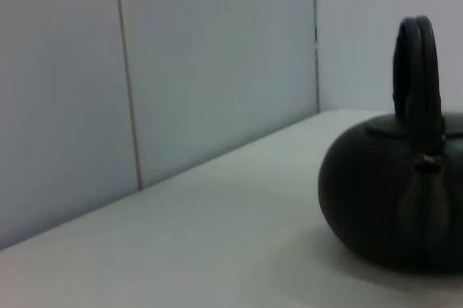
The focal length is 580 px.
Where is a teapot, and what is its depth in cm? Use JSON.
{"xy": [411, 204], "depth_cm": 31.0}
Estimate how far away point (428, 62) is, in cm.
33.5
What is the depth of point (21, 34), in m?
0.472
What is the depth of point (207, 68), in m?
0.660
